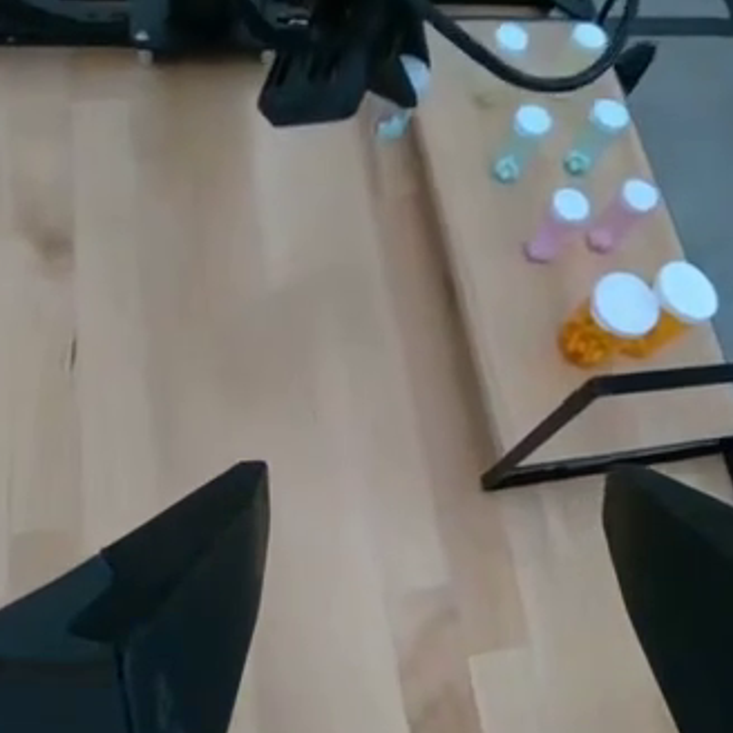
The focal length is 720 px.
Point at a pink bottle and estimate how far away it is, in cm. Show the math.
Pixel: (633, 206)
Edges: (590, 246), (652, 184)
Apparent span = √((652 − 590)² + (246 − 184)²) = 88 px
Actual span ≈ 6.5 cm
Distance = focal length × actual span / apparent span = 720 × 6.5 / 88 = 53.2 cm
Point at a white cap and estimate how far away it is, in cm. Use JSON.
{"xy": [687, 296], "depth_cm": 47.9}
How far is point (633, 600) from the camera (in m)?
0.09
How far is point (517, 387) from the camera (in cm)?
51.2
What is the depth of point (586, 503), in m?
0.53
